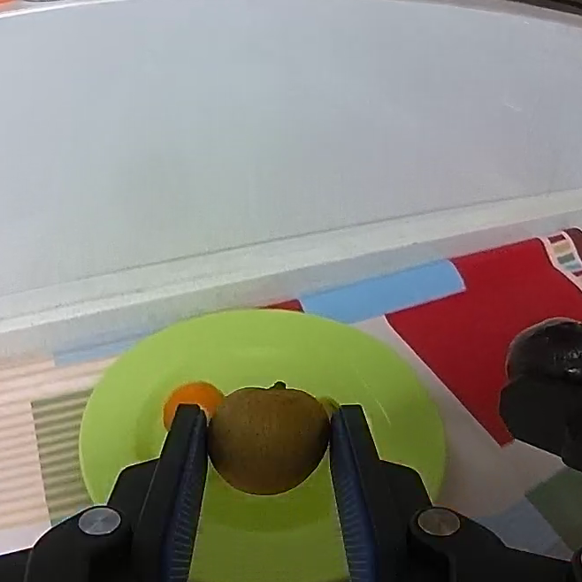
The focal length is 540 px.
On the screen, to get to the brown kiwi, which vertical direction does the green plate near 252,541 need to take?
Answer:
up
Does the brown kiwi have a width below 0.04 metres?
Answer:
yes
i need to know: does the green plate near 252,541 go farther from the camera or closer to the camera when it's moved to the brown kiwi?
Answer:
closer
